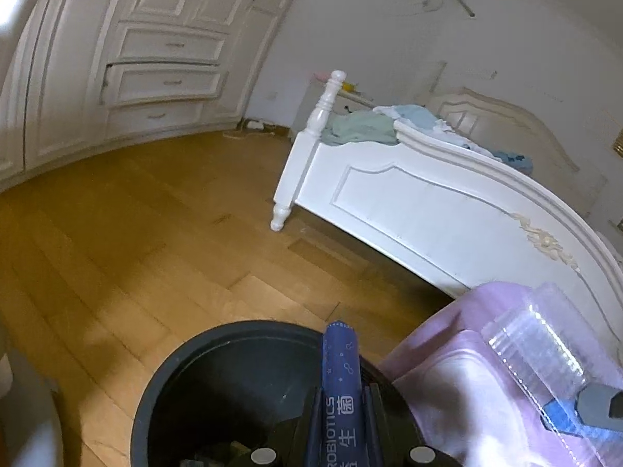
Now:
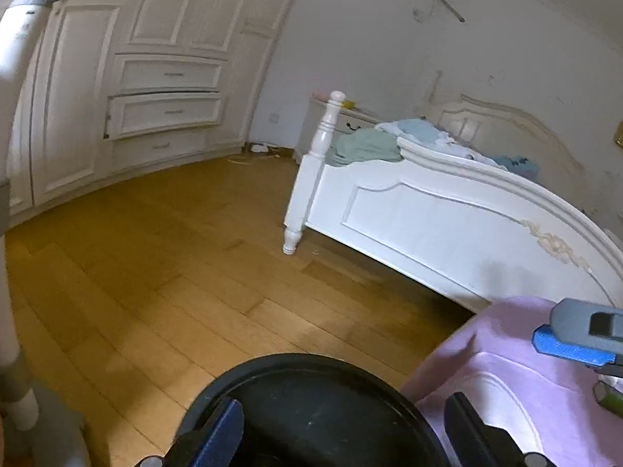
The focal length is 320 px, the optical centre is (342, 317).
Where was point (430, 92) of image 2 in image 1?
[432, 82]
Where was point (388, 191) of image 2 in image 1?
[381, 173]
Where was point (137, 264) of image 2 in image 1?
[122, 231]
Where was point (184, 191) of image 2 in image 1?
[175, 162]
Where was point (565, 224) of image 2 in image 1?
[557, 221]
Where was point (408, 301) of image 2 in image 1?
[392, 286]
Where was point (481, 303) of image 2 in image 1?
[462, 290]
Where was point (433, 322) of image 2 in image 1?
[417, 308]
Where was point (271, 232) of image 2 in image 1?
[260, 208]
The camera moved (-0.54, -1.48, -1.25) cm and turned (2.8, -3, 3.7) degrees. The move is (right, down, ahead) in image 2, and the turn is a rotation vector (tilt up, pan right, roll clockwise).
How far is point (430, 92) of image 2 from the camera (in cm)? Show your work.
Match in image 1: (432, 82)
Lens distortion: too large to triangulate
Depth ≈ 243.5 cm
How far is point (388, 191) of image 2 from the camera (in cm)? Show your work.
Match in image 1: (381, 173)
Lens distortion: too large to triangulate
Depth ≈ 110.6 cm
